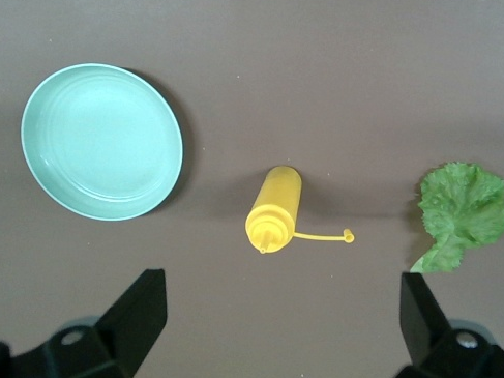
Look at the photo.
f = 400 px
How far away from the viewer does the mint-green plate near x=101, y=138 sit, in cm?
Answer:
50.2
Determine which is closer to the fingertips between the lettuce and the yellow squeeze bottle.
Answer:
yellow squeeze bottle
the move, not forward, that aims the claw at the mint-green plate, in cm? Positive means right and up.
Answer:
-25.2, 1.6
